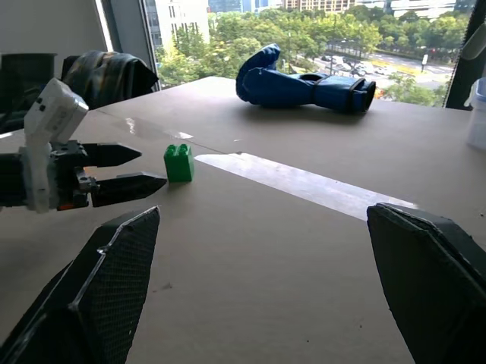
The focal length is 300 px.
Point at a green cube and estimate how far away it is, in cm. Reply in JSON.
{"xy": [180, 162], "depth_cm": 38.1}
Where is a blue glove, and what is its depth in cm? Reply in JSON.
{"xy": [304, 83], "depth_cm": 58.9}
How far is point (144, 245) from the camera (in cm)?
8.8
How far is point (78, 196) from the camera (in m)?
0.29
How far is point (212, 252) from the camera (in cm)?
27.7
